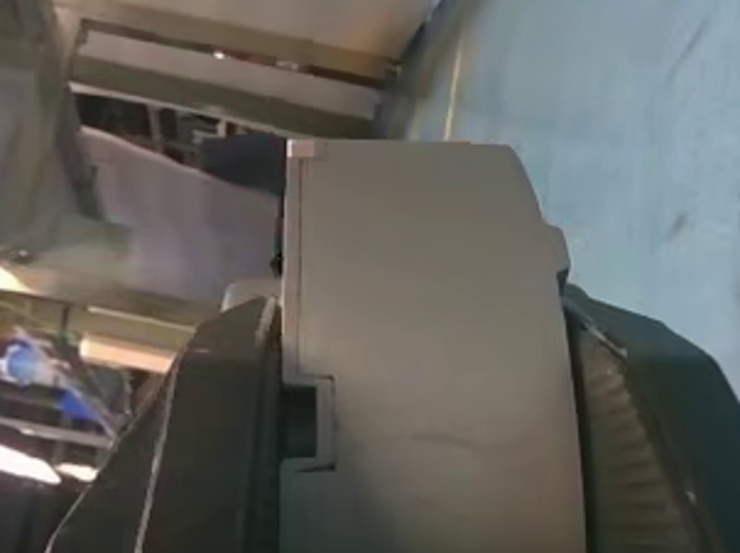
the surface at column 728, row 116 depth beyond the surface at column 204, row 441 ... 8.6 inches.
the surface at column 483, row 69 depth beyond the surface at column 640, row 196 ... 14.0 inches.
the surface at column 133, row 287 depth beyond the surface at column 258, row 512 ... 39.1 inches.
depth reading for the surface at column 662, row 378 ... 3.0 inches.
